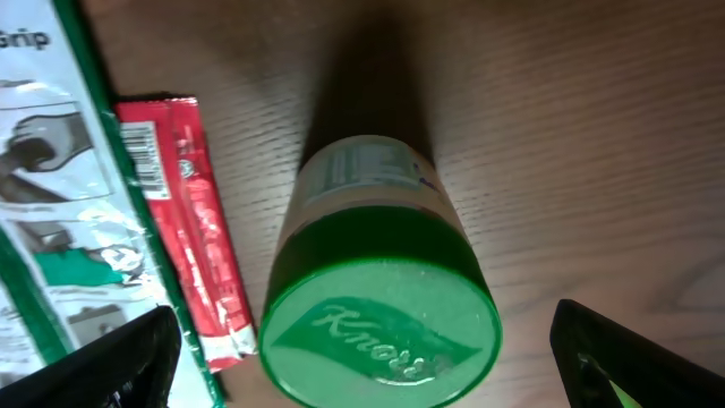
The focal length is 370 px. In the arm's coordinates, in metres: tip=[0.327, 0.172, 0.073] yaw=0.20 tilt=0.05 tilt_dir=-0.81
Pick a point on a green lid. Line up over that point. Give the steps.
Green lid: pixel (380, 333)
Where the gripper would land: (358, 337)
Offset right in the image ≈ 0.006 m
Offset up in the image ≈ 0.003 m
Image right, in the arm's axes = (cos(yaw), sin(yaw)) = (cos(0.20), sin(0.20)) = (0.980, 0.199)
Image up, in the arm's axes = (-sin(yaw), cos(yaw)) = (-0.199, 0.980)
Move = offset right × image right + offset up × image up = 0.006 × (0.980, 0.199) + 0.003 × (-0.199, 0.980) = (0.005, 0.004) m
Target = tip + move = (0.327, 0.172) + (0.005, 0.004) = (0.332, 0.176) m
Distance to move = √(0.005² + 0.004²) = 0.006 m
Lined up already (within 0.02 m)? 0.006 < 0.02, so yes
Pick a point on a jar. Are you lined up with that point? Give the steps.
Jar: pixel (368, 180)
Where the gripper would land: (358, 337)
Offset right in the image ≈ 0.004 m
Offset up in the image ≈ 0.029 m
Image right, in the arm's axes = (cos(yaw), sin(yaw)) = (cos(0.20), sin(0.20)) = (0.980, 0.199)
Image up, in the arm's axes = (-sin(yaw), cos(yaw)) = (-0.199, 0.980)
Move = offset right × image right + offset up × image up = 0.004 × (0.980, 0.199) + 0.029 × (-0.199, 0.980) = (-0.002, 0.029) m
Target = tip + move = (0.327, 0.172) + (-0.002, 0.029) = (0.325, 0.201) m
Distance to move = √((-0.002)² + 0.029²) = 0.029 m
Lined up (within 0.02 m)? 0.029 ≥ 0.02, so no
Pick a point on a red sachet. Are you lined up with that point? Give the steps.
Red sachet: pixel (199, 215)
Where the gripper would land: (358, 337)
Offset right in the image ≈ -0.071 m
Offset up in the image ≈ -0.007 m, after correcting for the viewing angle (in raw pixels, the point is above the landing spot)
Image right, in the arm's axes = (cos(yaw), sin(yaw)) = (cos(0.20), sin(0.20)) = (0.980, 0.199)
Image up, in the arm's axes = (-sin(yaw), cos(yaw)) = (-0.199, 0.980)
Move = offset right × image right + offset up × image up = -0.071 × (0.980, 0.199) + (-0.007) × (-0.199, 0.980) = (-0.068, -0.021) m
Target = tip + move = (0.327, 0.172) + (-0.068, -0.021) = (0.259, 0.151) m
Distance to move = √((-0.068)² + (-0.021)²) = 0.071 m
Lined up (within 0.02 m)? 0.071 ≥ 0.02, so no
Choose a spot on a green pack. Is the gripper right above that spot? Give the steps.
Green pack: pixel (57, 170)
Where the gripper would land: (358, 337)
Offset right in the image ≈ -0.118 m
Offset up in the image ≈ 0.020 m
Image right, in the arm's axes = (cos(yaw), sin(yaw)) = (cos(0.20), sin(0.20)) = (0.980, 0.199)
Image up, in the arm's axes = (-sin(yaw), cos(yaw)) = (-0.199, 0.980)
Move = offset right × image right + offset up × image up = -0.118 × (0.980, 0.199) + 0.020 × (-0.199, 0.980) = (-0.120, -0.004) m
Target = tip + move = (0.327, 0.172) + (-0.120, -0.004) = (0.207, 0.168) m
Distance to move = √((-0.120)² + (-0.004)²) = 0.120 m
Lined up (within 0.02 m)? 0.120 ≥ 0.02, so no
